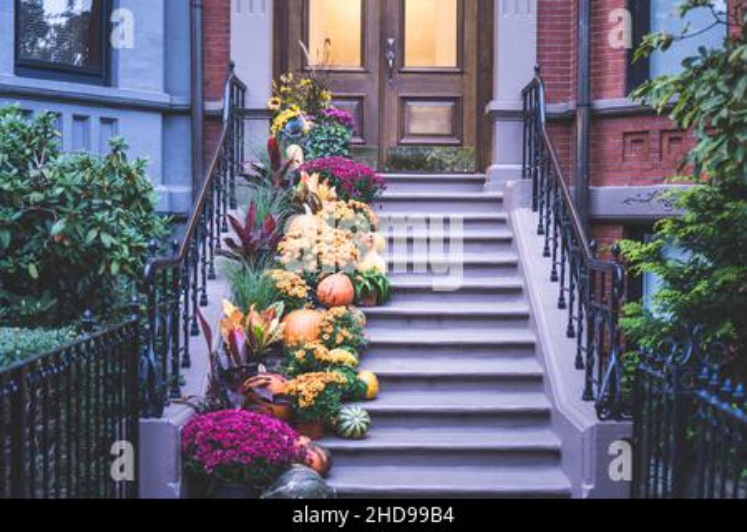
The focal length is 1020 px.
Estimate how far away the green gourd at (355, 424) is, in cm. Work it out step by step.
Endpoints: (335, 422), (371, 422)
Actual size ~ 23.7 cm
Size in pixels = 371 - 335 = 36 px
Distance = focal length * actual size / size in pixels = 1020 * 23.7 / 36 = 671.5 cm
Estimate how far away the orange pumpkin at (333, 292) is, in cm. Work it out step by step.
Endpoints: (315, 290), (354, 290)
Actual size ~ 30.0 cm
Size in pixels = 354 - 315 = 39 px
Distance = focal length * actual size / size in pixels = 1020 * 30.0 / 39 = 784.6 cm
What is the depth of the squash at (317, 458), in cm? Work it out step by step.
Endpoints: (310, 442), (325, 476)
Actual size ~ 23.3 cm
Size in pixels = sqrt((325 - 310)**2 + (476 - 442)**2) = 37 px
Distance = focal length * actual size / size in pixels = 1020 * 23.3 / 37 = 642.3 cm
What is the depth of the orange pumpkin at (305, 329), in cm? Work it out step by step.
Endpoints: (281, 326), (321, 326)
Actual size ~ 29.5 cm
Size in pixels = 321 - 281 = 40 px
Distance = focal length * actual size / size in pixels = 1020 * 29.5 / 40 = 752.2 cm
